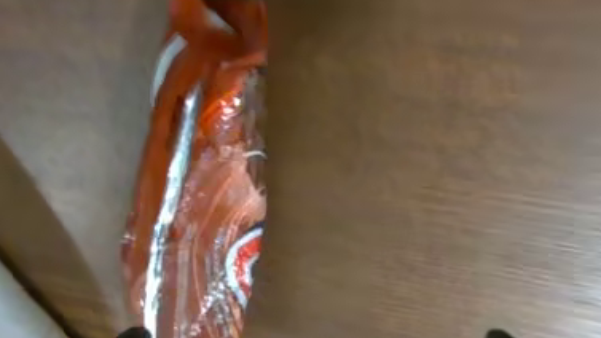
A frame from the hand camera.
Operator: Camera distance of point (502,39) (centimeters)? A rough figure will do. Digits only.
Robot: 14
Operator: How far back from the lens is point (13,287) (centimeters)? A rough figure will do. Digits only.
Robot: 23
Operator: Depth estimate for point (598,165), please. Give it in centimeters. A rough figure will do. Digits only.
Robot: 14
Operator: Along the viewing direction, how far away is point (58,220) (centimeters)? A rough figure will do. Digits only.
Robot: 21
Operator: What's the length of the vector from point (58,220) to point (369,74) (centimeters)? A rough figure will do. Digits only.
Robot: 14
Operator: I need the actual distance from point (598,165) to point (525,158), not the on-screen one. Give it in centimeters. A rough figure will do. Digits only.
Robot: 2
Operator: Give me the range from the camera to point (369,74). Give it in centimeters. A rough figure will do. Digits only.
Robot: 15
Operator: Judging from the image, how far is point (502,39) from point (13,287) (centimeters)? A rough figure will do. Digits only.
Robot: 22
